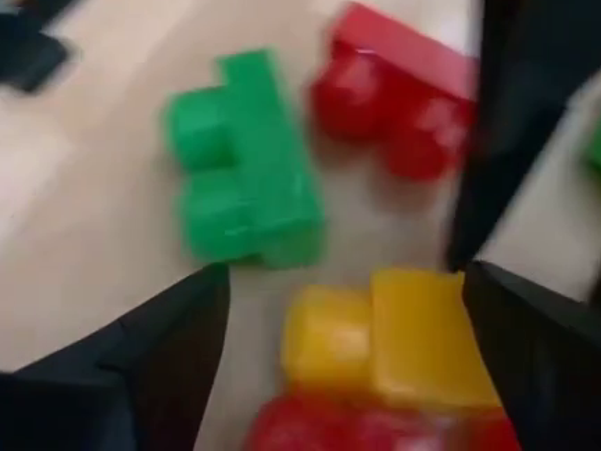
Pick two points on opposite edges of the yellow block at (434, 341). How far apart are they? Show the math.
Actual span ≈ 3.2 cm
Edge pixels: (432, 271), (436, 411)
Span in pixels = √((436 - 432)² + (411 - 271)²) = 140 px
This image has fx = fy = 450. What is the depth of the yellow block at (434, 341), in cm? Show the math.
Distance from the camera = focal length · actual span / span in pixels = 450 · 3.2 / 140 = 10.3 cm
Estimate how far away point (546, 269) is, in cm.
15.0
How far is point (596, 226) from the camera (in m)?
0.161
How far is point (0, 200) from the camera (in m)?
0.143
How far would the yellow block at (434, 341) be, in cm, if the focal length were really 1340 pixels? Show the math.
Distance from the camera = focal length · actual span / span in pixels = 1340 · 3.2 / 140 = 30.6 cm
